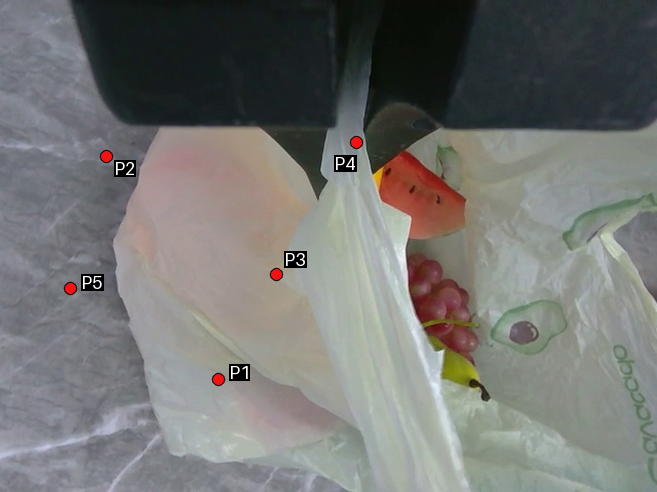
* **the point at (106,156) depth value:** 262mm
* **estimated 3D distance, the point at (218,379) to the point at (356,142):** 223mm
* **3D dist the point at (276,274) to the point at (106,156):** 139mm
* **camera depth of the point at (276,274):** 236mm
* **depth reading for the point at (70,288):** 247mm
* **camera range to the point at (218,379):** 266mm
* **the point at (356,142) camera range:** 87mm
